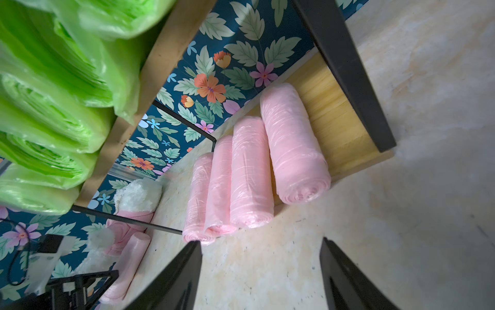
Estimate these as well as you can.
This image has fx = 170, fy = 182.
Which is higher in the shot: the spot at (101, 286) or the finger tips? the finger tips
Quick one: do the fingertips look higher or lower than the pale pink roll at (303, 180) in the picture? lower
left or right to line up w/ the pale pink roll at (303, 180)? right
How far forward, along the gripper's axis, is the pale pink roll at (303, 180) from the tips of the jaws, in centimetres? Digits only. 6.0
